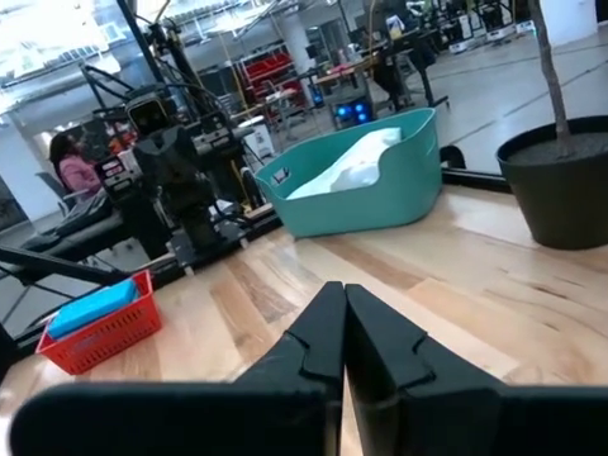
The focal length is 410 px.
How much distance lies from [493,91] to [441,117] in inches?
29.79

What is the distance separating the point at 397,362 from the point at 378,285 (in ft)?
1.349

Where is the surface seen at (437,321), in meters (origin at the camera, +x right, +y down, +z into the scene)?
(0.123, 0.086, 0.377)

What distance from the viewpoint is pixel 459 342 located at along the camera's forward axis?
34.3 cm

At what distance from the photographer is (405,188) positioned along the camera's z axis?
0.548 m

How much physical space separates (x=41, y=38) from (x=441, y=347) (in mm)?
5628

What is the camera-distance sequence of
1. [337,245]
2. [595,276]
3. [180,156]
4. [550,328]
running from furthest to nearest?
[337,245] → [180,156] → [595,276] → [550,328]

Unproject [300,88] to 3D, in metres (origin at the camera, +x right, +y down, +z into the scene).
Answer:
(-0.041, -1.784, 5.258)

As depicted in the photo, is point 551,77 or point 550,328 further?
point 551,77

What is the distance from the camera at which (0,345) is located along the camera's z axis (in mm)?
634

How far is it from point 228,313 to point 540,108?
3994mm

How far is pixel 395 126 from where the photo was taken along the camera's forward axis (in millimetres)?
683

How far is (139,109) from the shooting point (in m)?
0.544

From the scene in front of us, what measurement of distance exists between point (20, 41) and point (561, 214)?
5.558 meters

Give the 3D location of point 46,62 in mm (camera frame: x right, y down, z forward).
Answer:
(-2842, -1822, 4521)

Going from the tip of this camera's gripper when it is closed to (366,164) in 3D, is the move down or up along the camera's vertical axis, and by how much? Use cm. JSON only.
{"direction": "up", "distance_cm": 11.1}

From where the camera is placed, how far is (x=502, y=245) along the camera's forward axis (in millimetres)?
450

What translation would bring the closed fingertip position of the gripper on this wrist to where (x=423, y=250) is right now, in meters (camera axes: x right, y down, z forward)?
(0.135, 0.008, 0.391)

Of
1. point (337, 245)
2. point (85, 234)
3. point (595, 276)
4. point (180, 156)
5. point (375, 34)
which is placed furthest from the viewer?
point (375, 34)

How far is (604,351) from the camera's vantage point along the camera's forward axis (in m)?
0.284

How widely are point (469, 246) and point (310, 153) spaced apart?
378mm

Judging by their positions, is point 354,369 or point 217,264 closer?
point 354,369

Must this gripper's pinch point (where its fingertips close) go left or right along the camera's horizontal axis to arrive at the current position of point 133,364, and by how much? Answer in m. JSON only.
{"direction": "left", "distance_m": 0.222}

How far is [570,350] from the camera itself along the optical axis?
0.295 meters

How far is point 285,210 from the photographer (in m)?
0.651

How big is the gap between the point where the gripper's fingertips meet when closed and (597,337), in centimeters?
28.4

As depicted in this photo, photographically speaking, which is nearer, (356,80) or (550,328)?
(550,328)
